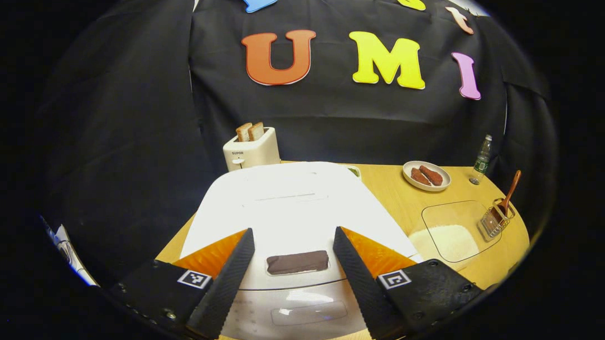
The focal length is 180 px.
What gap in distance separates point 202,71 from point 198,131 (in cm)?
30.2

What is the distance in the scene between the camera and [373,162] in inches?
28.53

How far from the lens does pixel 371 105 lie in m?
0.610

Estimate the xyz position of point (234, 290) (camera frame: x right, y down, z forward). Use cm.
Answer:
(-4.2, 8.6, 8.0)

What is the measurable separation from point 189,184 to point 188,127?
279mm

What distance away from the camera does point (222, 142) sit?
0.725 metres

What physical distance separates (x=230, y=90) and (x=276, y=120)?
242mm

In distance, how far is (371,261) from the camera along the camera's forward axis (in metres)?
0.094

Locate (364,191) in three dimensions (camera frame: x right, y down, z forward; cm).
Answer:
(7.8, 3.1, 21.3)

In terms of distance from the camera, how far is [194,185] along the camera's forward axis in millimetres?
691

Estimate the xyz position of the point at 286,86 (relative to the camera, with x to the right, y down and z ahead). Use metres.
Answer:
(-0.060, -0.357, 0.598)

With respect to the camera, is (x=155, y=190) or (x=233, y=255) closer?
(x=233, y=255)

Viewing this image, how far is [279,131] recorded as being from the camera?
2.231 ft

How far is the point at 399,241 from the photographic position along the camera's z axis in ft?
0.445

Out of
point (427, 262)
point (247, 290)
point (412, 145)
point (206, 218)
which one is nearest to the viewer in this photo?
point (427, 262)

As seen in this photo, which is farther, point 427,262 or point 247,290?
point 247,290

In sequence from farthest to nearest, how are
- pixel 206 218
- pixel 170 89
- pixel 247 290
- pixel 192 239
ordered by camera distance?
pixel 170 89
pixel 206 218
pixel 192 239
pixel 247 290

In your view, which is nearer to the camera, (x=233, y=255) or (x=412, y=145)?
(x=233, y=255)

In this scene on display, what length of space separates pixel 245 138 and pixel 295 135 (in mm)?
235

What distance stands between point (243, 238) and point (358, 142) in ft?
2.126

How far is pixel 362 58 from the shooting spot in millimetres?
527

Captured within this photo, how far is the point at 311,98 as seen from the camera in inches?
24.28

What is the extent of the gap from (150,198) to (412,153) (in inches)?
43.93
